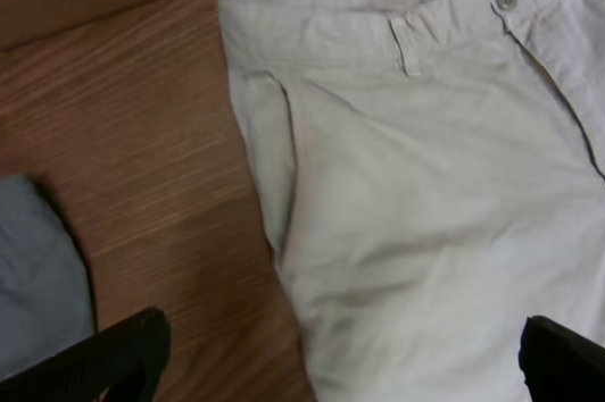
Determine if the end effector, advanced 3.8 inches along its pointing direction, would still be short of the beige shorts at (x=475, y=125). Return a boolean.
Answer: true
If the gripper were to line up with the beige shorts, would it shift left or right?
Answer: right
